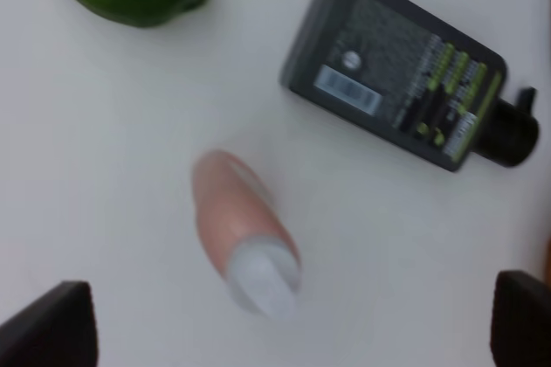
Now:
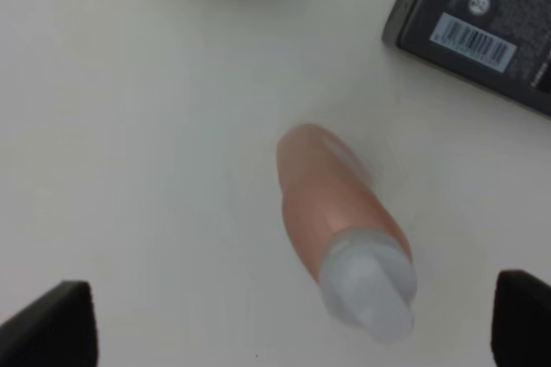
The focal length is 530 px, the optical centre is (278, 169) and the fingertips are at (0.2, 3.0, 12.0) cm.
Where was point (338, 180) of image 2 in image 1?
[241, 196]
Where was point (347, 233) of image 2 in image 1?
[247, 238]
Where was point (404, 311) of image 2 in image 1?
[290, 298]
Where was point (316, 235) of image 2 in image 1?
[223, 240]
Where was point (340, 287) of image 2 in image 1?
[241, 280]
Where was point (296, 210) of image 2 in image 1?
[206, 220]
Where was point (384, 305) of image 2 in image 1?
[275, 293]
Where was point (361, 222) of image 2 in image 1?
[259, 229]
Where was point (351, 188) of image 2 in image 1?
[251, 203]
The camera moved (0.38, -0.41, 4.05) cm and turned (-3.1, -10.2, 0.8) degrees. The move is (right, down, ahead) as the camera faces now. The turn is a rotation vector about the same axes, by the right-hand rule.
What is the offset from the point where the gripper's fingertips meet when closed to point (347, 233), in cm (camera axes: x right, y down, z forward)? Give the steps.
Match in image 1: (247, 238)
Lens distortion: small
Corrected for the turn = (247, 238) rotated by (3.1, 10.2, -0.8) degrees = (342, 209)
Disparity in y = 209 - 233 = -24 px
Pixels from centre = 209 - 169 = 40 px
Depth = (focal length * move down - pixels from centre * move ahead) / disparity = (530 * (-0.41) - 40 * 4.05) / (-24) = (-217.3 - 162) / (-24) = -379.3 / (-24) = 15.8 cm
Right of the camera = (x - centre x) * depth / focal length = (347 - 278) * 15.8 / 530 = 2.1 cm
Down from the camera = (y - centre y) * depth / focal length = (233 - 169) * 15.8 / 530 = 1.9 cm
Offset = (right, down, depth) - fingertips = (2.1, 1.9, 15.8) - (0.2, 3.0, 12.0) = (1.9, -1.1, 3.8) cm
Is that point where the fingertips would close? no
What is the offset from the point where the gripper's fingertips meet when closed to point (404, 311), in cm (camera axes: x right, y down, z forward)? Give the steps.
Match in image 1: (290, 298)
Lens distortion: small
Corrected for the turn = (290, 298) rotated by (3.1, 10.2, -0.8) degrees = (387, 269)
Disparity in y = 269 - 311 = -42 px
Pixels from centre = 269 - 169 = 100 px
Depth = (focal length * move down - pixels from centre * move ahead) / disparity = (530 * (-0.41) - 100 * 4.05) / (-42) = (-217.3 - 405) / (-42) = -622.3 / (-42) = 14.8 cm
Right of the camera = (x - centre x) * depth / focal length = (404 - 278) * 14.8 / 530 = 3.5 cm
Down from the camera = (y - centre y) * depth / focal length = (311 - 169) * 14.8 / 530 = 4.0 cm
Offset = (right, down, depth) - fingertips = (3.5, 4.0, 14.8) - (0.2, 3.0, 12.0) = (3.3, 1.0, 2.8) cm
Is that point where the fingertips would close? no
